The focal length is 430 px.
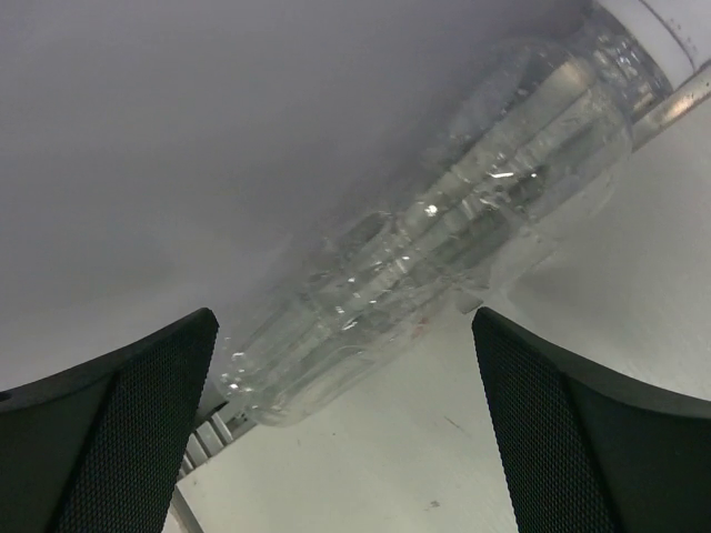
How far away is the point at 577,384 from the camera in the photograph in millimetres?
80

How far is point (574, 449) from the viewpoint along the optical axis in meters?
0.073

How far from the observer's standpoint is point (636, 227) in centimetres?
13.8

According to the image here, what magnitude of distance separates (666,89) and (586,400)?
10.7 centimetres

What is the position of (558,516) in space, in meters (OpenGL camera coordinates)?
(0.038, -0.048, -0.084)

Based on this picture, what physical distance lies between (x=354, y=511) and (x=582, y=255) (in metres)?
0.185

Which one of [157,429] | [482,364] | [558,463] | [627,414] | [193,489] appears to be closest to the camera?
[627,414]

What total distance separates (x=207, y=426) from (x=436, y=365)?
21.5cm

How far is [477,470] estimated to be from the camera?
0.190 metres

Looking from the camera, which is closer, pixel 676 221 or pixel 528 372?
pixel 528 372

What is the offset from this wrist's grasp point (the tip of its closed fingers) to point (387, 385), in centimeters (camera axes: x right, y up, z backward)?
(2.0, -3.1, -6.0)

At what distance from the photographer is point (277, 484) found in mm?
274

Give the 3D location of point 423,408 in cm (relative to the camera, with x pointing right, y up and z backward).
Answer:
(2.8, -6.4, -19.9)

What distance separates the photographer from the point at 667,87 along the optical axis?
0.414ft

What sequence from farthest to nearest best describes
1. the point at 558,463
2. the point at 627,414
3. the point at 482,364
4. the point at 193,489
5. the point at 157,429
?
the point at 193,489, the point at 482,364, the point at 157,429, the point at 558,463, the point at 627,414

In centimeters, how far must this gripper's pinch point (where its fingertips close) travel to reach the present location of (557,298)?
8.0

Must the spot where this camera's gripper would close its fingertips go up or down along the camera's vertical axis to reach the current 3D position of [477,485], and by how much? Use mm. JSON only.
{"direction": "down", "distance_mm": 72}

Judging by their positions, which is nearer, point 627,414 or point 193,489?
point 627,414

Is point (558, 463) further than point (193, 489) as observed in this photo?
No

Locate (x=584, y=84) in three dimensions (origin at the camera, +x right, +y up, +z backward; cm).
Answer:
(6.8, 5.7, -13.1)

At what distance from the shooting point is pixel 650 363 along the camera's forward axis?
0.473 feet

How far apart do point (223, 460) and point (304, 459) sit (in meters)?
0.084

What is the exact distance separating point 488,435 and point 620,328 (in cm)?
7.2

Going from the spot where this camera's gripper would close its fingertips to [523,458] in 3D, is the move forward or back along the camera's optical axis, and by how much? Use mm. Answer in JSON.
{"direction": "back", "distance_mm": 47}

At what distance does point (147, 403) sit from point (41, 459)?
0.035m

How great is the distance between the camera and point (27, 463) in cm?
7.4

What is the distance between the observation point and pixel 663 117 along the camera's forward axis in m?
0.128
